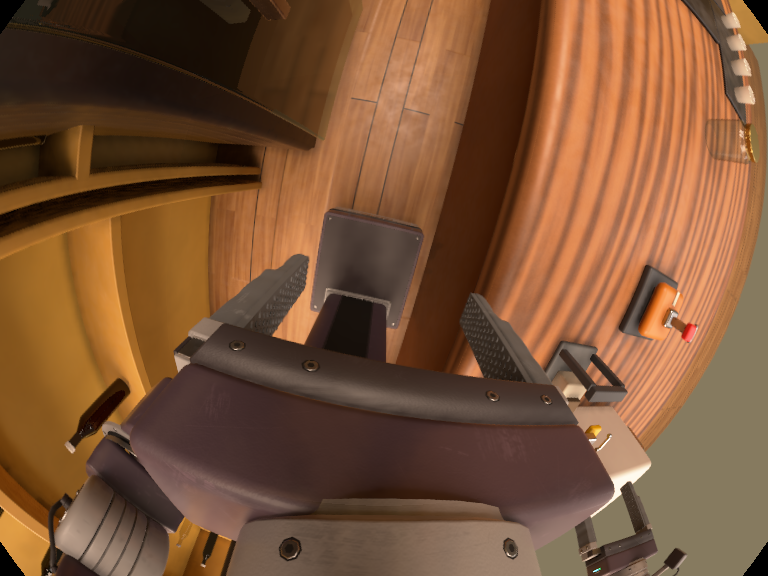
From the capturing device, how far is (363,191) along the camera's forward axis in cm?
120.7

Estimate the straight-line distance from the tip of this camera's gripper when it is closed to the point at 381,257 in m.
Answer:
0.895

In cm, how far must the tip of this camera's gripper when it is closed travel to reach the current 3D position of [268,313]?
9.0

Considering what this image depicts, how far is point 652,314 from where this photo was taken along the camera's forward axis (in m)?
0.378

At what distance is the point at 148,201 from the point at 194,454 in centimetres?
77.5

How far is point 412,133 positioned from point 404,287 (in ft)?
2.261

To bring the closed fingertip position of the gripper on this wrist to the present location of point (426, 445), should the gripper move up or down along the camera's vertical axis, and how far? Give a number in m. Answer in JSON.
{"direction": "down", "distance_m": 0.031}

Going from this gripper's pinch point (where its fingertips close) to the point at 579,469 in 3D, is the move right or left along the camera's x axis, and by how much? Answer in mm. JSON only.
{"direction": "right", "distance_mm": 45}

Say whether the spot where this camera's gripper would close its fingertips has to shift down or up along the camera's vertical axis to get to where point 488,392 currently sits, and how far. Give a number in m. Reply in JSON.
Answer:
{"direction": "down", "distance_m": 0.028}

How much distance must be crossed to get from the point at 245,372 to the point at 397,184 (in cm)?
123.9

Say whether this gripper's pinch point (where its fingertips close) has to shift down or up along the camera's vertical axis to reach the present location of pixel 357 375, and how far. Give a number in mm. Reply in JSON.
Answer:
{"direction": "down", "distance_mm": 20}

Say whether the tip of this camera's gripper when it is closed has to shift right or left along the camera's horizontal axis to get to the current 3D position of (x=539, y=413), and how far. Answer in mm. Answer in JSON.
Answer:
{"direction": "right", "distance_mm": 42}

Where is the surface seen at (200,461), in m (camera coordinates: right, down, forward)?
(-0.031, 0.029, 0.033)

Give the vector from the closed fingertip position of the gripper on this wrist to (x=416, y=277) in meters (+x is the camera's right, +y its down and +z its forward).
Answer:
(0.157, -0.053, 1.172)

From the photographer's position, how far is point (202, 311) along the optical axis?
1.361 meters

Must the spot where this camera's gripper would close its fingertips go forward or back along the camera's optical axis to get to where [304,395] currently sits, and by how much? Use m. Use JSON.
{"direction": "back", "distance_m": 0.129}

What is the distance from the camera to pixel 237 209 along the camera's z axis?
48.59 inches

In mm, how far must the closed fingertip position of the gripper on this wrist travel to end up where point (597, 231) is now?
440

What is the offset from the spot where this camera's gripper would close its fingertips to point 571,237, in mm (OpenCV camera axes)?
(317, -88, 207)

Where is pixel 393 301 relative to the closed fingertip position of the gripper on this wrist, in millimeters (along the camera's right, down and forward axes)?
(37, 54, 956)
